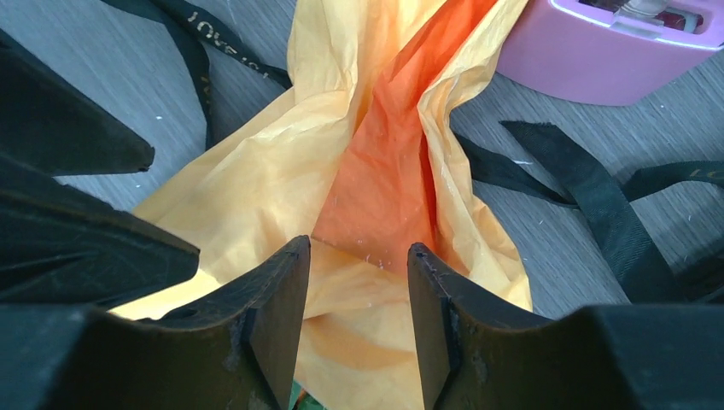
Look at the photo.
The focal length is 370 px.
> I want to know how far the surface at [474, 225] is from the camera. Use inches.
6.5in
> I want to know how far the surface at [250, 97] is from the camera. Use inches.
9.1in
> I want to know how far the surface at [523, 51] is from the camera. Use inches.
7.6in
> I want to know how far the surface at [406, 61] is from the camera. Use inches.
6.7in
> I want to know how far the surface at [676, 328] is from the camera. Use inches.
1.3in
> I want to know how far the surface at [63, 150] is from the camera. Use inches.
5.5in
